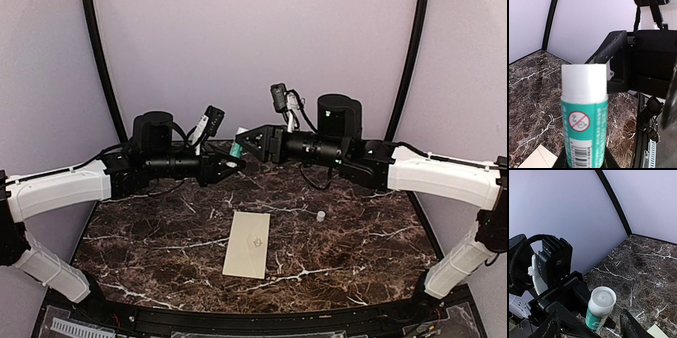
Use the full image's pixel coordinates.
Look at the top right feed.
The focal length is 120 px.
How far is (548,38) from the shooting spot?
77.1cm

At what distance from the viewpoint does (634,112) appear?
587 millimetres

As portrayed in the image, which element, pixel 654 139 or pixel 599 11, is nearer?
pixel 654 139

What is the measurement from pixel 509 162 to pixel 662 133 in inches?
26.77

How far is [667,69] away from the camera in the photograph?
0.322ft

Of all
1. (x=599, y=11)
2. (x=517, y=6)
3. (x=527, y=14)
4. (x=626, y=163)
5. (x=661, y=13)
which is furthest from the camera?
(x=599, y=11)

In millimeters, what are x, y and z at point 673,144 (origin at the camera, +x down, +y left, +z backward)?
(319, -443, -497)

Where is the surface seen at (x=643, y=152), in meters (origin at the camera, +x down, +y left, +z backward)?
(0.280, -0.213, -0.413)

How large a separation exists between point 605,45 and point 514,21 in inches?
22.99

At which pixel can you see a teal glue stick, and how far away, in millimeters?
[584, 119], 52 millimeters

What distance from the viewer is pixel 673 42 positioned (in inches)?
3.22

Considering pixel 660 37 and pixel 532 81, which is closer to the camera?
pixel 660 37

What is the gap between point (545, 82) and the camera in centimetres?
53.3

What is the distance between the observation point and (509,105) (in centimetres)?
36.6

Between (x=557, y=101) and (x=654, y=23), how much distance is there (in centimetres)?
44.7

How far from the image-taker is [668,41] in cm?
8.6

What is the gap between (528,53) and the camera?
2.212ft

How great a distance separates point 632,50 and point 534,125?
1.232ft
